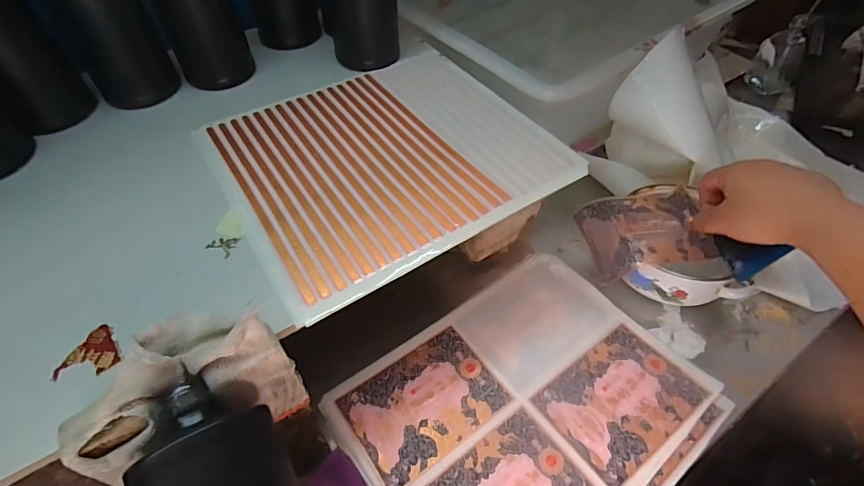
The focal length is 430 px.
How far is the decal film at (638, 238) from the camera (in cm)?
45.8
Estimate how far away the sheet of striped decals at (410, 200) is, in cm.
43.2
